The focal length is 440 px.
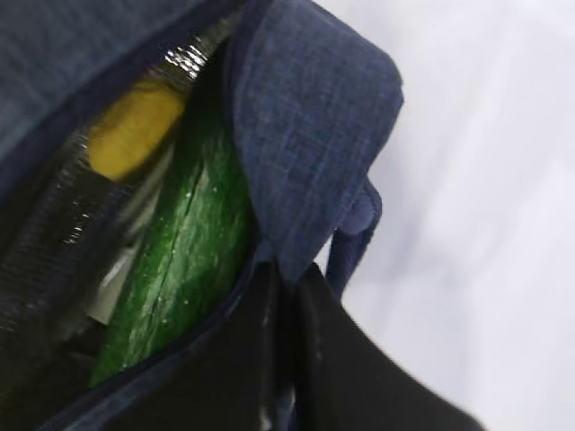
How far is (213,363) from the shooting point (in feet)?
0.241

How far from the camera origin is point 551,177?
379mm

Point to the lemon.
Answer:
(136,130)

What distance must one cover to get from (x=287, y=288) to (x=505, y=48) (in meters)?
0.364

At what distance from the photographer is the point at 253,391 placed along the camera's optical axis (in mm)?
64

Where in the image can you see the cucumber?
(181, 260)

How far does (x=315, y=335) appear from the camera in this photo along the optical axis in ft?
0.269

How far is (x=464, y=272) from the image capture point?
36.1cm

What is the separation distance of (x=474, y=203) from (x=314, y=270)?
0.971 ft

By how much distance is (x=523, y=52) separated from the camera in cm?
38.5

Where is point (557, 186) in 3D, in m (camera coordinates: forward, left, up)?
(0.379, -0.228, 0.011)

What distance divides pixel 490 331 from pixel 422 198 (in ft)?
0.398

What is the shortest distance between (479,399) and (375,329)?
103 mm

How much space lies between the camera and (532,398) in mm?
360

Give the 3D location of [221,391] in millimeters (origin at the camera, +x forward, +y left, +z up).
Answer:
(65, 10, -28)

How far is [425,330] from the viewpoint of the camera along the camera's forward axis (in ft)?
1.145
